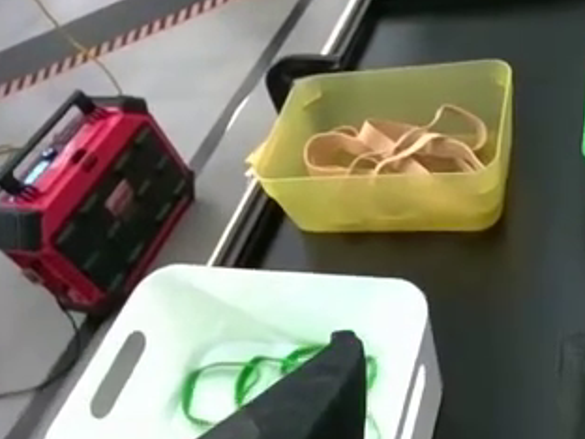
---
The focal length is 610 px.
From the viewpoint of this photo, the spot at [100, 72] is 9.7 feet away.
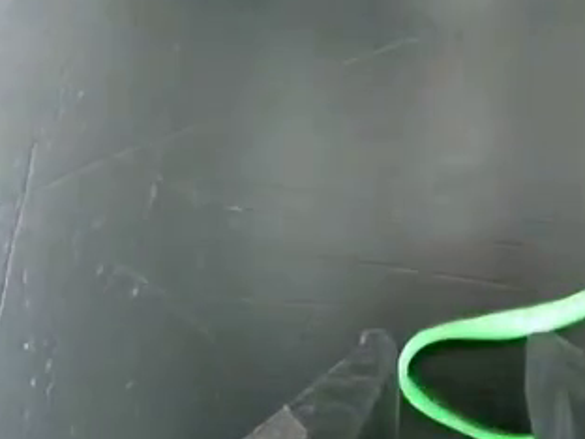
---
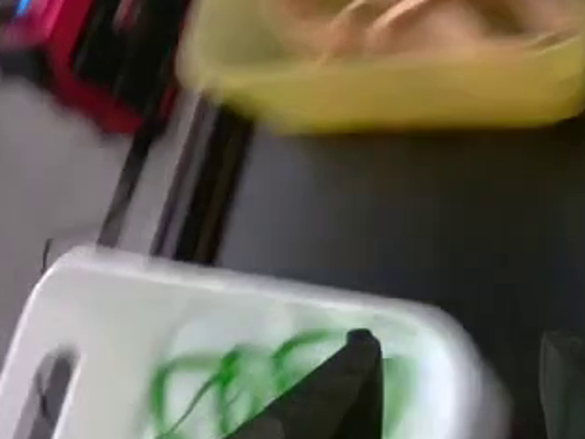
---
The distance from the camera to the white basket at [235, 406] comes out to 1.0 feet.
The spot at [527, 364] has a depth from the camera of 0.8 feet.
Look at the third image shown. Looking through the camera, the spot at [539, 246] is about 0.8 feet away.
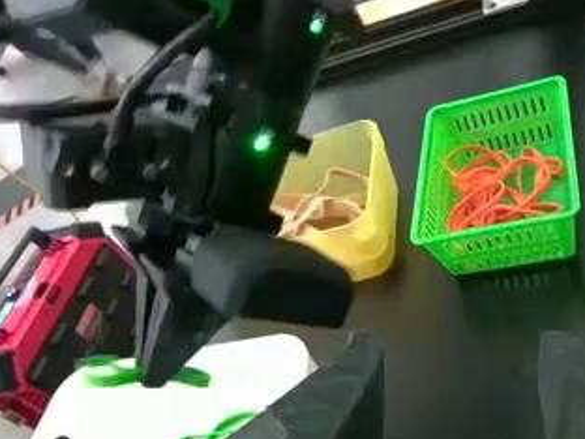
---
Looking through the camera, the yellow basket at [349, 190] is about 1.8 feet away.
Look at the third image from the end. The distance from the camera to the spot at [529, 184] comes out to 0.4 feet.
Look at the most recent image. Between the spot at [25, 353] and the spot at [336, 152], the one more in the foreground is the spot at [336, 152].
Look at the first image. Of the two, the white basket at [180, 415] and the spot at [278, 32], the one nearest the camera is the white basket at [180, 415].
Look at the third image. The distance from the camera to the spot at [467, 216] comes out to 0.9 feet.
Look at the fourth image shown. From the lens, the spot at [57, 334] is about 5.6 feet away.
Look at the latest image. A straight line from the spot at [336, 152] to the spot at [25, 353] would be 4.4 feet long.
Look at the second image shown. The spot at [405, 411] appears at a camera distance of 0.4 feet.
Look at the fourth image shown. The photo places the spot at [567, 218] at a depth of 1.2 feet.
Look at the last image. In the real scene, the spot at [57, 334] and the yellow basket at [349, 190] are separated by 4.5 feet, point to point.
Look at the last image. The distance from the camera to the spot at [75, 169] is 0.8 feet.
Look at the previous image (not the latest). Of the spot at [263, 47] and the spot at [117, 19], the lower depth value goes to the spot at [263, 47].
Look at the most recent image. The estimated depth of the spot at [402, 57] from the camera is 2.3 feet.
